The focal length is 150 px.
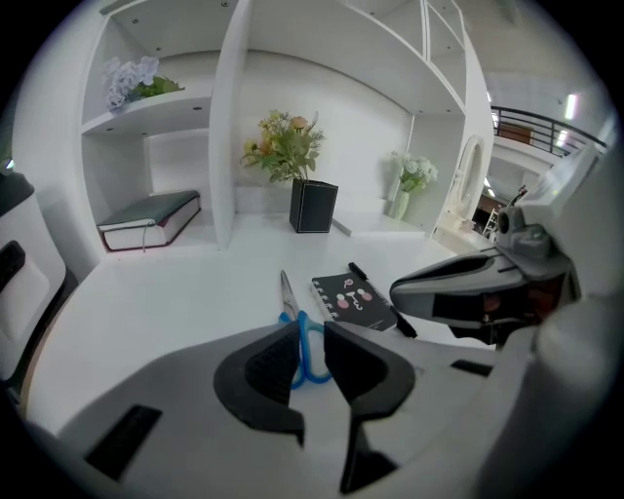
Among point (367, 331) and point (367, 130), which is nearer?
point (367, 331)

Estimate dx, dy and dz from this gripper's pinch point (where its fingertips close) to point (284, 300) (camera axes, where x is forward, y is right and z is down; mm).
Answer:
(66, -42, 10)

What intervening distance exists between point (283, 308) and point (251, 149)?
1.247 ft

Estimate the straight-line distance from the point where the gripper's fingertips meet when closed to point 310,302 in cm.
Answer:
7.1

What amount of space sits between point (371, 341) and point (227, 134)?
0.363 m

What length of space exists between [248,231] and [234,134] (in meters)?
0.291

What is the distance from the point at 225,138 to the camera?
0.678ft

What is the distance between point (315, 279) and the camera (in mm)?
199

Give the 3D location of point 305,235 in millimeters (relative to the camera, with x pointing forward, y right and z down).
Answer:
(347, -14, -35)

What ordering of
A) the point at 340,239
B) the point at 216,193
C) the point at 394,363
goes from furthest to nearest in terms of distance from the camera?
the point at 340,239 → the point at 216,193 → the point at 394,363

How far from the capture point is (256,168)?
0.390m

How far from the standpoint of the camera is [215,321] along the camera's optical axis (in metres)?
0.134

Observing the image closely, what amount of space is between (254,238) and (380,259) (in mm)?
273

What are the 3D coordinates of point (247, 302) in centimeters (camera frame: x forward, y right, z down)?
(16.3, -7.7, 6.3)

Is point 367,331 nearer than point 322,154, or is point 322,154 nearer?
point 367,331

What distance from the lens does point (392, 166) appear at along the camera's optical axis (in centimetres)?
56.2

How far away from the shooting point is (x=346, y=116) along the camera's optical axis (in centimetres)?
39.6

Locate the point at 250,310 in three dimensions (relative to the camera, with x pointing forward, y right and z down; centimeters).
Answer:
(15.5, -7.0, 7.0)

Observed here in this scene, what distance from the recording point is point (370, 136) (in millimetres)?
461

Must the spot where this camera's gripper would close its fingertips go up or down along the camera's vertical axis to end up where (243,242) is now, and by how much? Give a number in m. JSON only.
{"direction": "up", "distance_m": 0.070}

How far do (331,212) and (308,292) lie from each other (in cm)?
22.4

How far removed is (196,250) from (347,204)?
52.4 cm

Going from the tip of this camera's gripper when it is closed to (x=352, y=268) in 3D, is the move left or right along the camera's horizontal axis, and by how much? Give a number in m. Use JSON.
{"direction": "right", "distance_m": 0.061}

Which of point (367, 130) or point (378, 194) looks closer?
point (367, 130)

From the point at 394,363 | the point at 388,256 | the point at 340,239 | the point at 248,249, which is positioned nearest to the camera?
the point at 394,363

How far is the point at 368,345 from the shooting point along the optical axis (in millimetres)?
62

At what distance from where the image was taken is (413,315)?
0.331 feet
